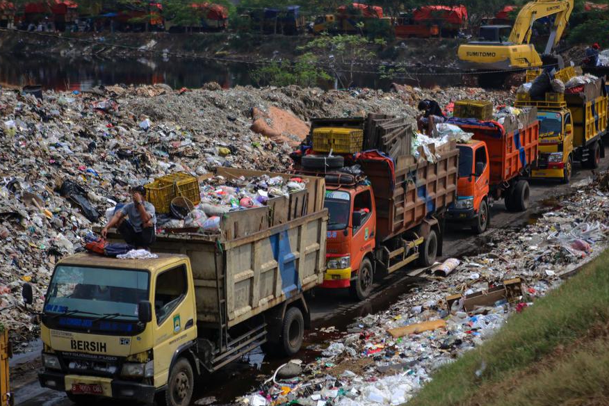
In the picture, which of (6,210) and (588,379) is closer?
(588,379)

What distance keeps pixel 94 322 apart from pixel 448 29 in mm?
70112

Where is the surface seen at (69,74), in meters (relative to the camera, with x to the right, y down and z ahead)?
(-18.42, -10.13, 64.34)

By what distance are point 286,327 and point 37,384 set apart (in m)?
3.20

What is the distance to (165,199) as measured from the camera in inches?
390

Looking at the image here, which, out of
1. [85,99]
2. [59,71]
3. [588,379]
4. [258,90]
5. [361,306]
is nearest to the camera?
[588,379]

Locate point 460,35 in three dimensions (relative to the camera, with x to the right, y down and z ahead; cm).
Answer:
(1422, -1524, 7420)

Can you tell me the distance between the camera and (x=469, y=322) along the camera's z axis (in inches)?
440

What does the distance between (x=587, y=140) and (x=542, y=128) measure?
2.66m

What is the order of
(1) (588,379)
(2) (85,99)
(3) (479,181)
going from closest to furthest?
1. (1) (588,379)
2. (3) (479,181)
3. (2) (85,99)

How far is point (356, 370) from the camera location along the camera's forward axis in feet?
33.3

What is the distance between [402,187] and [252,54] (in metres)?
65.6

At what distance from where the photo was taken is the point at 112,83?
2258 inches

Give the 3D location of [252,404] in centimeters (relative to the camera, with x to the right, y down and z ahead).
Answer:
(-60, 230, 937)

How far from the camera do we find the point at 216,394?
995 cm

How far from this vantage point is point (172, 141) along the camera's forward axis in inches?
869

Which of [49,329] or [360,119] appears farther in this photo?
[360,119]

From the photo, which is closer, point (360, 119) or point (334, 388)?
point (334, 388)

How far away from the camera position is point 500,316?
36.1 ft

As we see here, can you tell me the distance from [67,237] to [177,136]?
774cm

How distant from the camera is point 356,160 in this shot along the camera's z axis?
13.8m

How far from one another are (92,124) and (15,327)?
399 inches

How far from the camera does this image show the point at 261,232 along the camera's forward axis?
997cm
